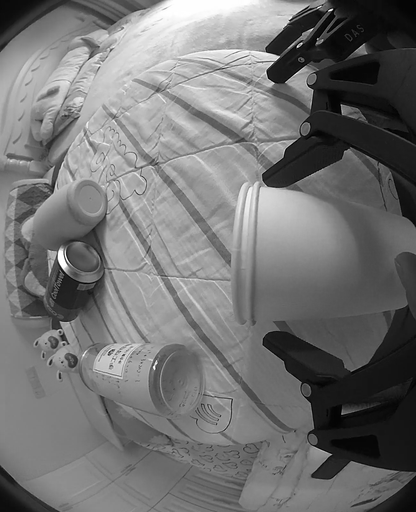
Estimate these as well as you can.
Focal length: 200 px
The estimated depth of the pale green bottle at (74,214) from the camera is 0.172 metres.
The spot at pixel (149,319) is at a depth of 0.185 metres.
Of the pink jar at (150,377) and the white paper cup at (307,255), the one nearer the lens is the white paper cup.
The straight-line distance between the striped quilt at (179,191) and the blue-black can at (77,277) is 0.143 metres.
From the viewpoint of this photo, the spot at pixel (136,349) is 0.148 metres away.
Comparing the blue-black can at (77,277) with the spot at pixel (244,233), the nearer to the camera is the spot at pixel (244,233).
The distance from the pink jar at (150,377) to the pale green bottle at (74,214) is 0.178 metres.
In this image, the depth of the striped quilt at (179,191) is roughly 0.162 metres.
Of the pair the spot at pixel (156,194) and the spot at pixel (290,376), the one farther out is the spot at pixel (156,194).
